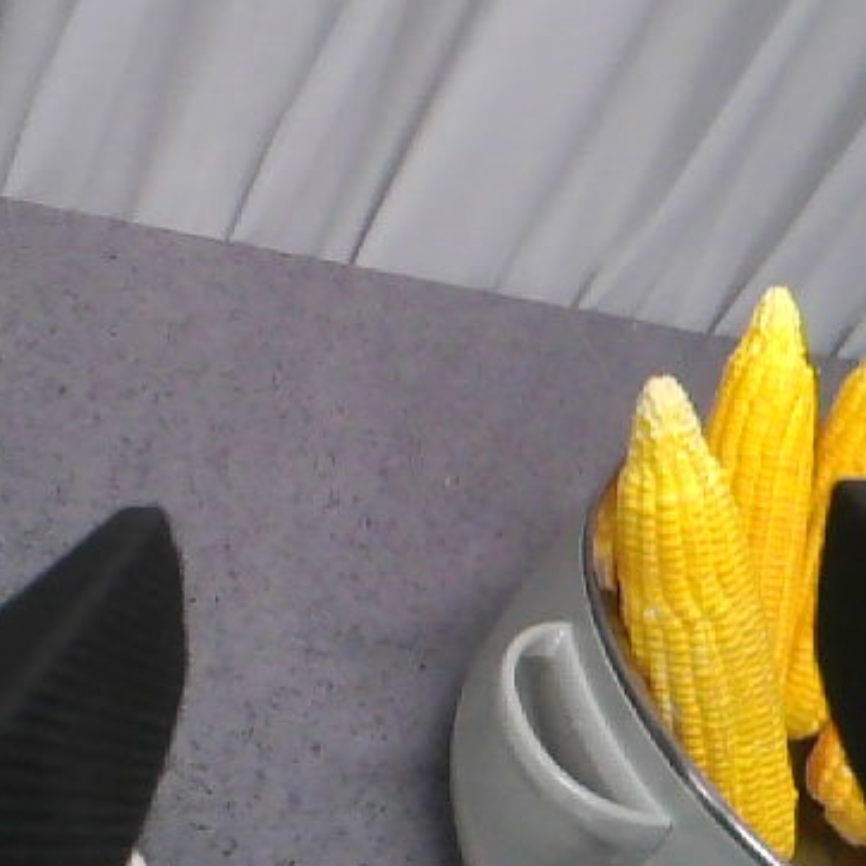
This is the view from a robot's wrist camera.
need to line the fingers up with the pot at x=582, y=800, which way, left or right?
right
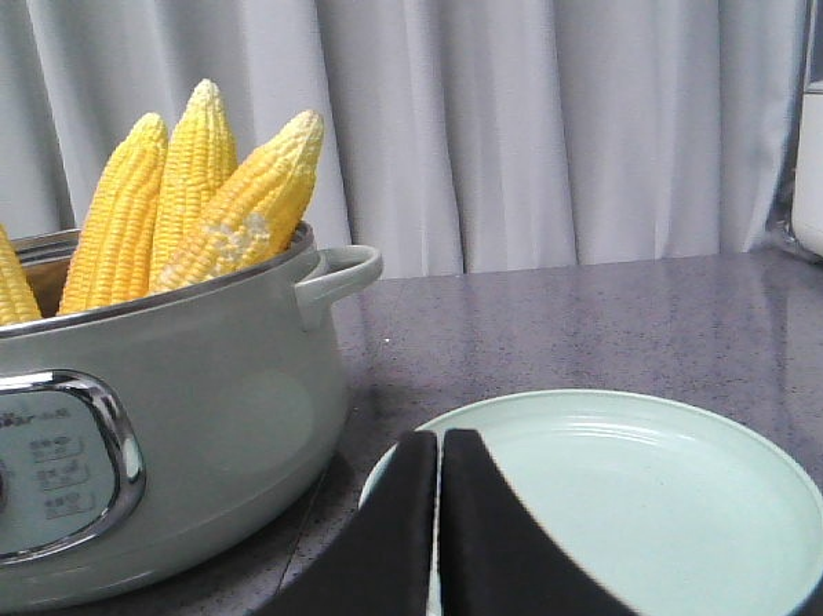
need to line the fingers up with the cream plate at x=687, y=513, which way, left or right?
right
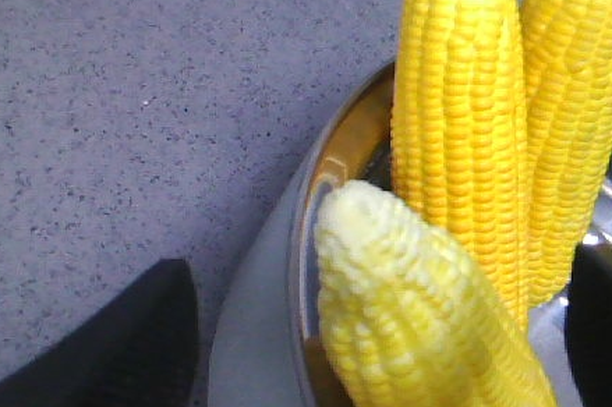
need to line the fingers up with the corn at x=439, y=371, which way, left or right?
right
